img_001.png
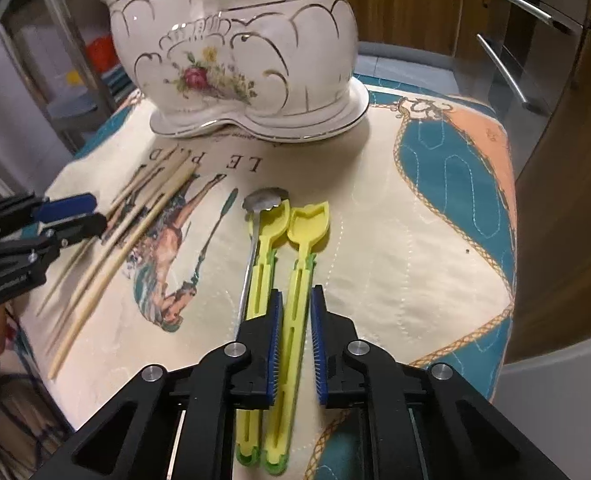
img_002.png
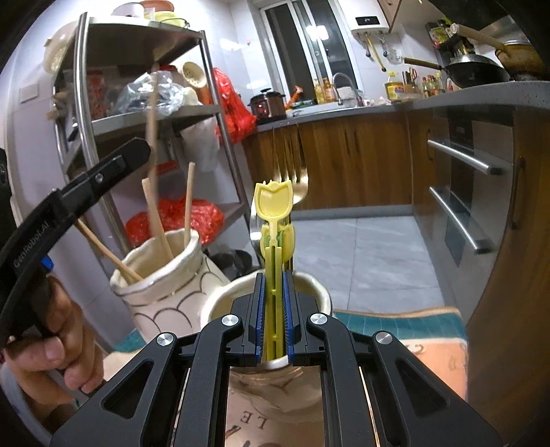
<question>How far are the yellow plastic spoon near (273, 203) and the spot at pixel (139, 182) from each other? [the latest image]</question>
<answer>approximately 89.6 centimeters</answer>
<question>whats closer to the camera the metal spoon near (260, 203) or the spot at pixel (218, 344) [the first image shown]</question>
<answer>the spot at pixel (218, 344)</answer>
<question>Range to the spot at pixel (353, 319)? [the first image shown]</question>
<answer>approximately 12.1 centimeters</answer>
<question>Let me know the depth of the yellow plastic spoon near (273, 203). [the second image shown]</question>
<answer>approximately 13.1 centimeters</answer>
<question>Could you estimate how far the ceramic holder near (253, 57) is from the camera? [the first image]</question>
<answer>approximately 11.5 centimeters</answer>
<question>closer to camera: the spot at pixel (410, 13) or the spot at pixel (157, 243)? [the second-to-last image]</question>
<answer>the spot at pixel (157, 243)</answer>
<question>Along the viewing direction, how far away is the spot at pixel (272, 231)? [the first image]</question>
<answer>approximately 14.4 centimeters</answer>
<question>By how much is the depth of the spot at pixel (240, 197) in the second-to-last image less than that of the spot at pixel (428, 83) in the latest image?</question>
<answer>79.7 centimeters</answer>
